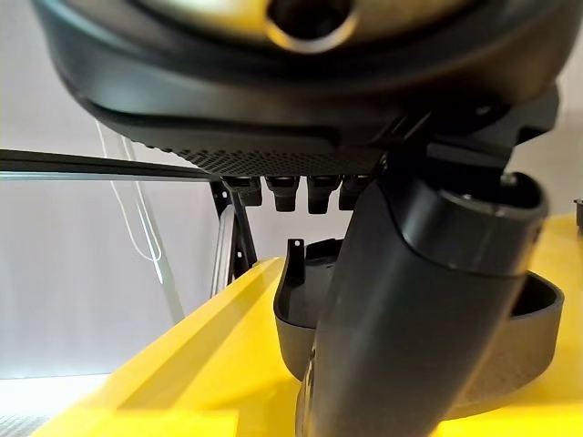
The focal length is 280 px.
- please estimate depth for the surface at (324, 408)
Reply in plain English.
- 7.8 centimetres.
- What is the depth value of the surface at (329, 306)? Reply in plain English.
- Maybe 7.3 centimetres.
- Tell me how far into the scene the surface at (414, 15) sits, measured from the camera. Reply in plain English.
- Close to 3.9 centimetres.
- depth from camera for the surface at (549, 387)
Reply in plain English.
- I'd say 12.2 centimetres.
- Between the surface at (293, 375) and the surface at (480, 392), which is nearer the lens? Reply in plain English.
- I'd say the surface at (480, 392).
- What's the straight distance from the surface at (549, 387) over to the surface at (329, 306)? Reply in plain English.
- Roughly 12.2 centimetres.
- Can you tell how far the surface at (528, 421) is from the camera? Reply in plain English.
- It's about 10.6 centimetres away.
